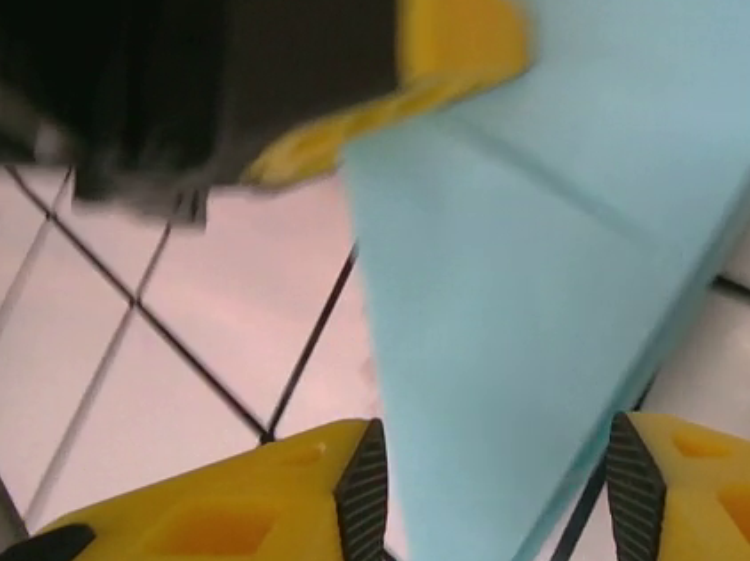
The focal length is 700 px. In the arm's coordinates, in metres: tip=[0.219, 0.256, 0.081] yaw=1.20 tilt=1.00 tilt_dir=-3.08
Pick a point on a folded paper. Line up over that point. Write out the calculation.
Folded paper: at (628, 134)
Going straight down, the gripper lands at: (683, 463)
Error right in the image ≈ 0.004 m
Error up in the image ≈ 0.066 m
Image right, in the arm's axes = (cos(yaw), sin(yaw)) = (cos(1.20), sin(1.20)) = (0.362, 0.932)
Image up, in the arm's axes = (-sin(yaw), cos(yaw)) = (-0.932, 0.362)
Move = error right × image right + error up × image up = 0.004 × (0.362, 0.932) + 0.066 × (-0.932, 0.362) = (-0.060, 0.028) m
Goal = tip + move = (0.219, 0.256) + (-0.060, 0.028) = (0.159, 0.284) m
Distance to move = √((-0.060)² + 0.028²) = 0.066 m
Already lined up (within 0.02 m)? 0.066 ≥ 0.02, so no
